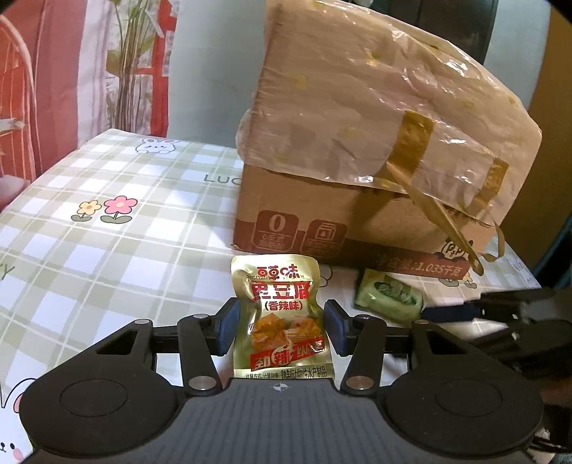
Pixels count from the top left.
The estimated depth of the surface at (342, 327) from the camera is 10.7 cm.
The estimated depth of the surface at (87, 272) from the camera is 18.5 cm.
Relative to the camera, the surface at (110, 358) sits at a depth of 6.2 cm.
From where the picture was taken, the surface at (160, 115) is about 65.6 cm away.
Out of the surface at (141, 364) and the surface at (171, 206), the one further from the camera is the surface at (171, 206).
